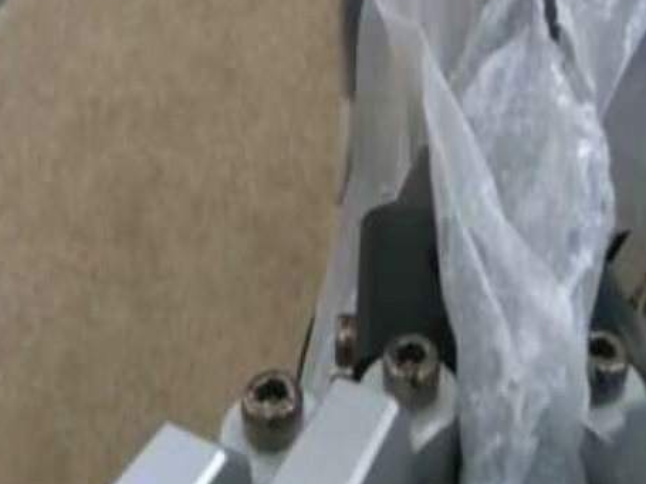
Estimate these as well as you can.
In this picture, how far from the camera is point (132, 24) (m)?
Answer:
Approximately 0.565 m
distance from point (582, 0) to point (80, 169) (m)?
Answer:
Approximately 0.456 m
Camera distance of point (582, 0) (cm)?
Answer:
Approximately 11.1 cm
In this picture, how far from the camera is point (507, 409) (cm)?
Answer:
Approximately 9.6 cm
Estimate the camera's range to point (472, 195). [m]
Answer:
Approximately 0.106 m
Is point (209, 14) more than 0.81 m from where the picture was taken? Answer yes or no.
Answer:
No
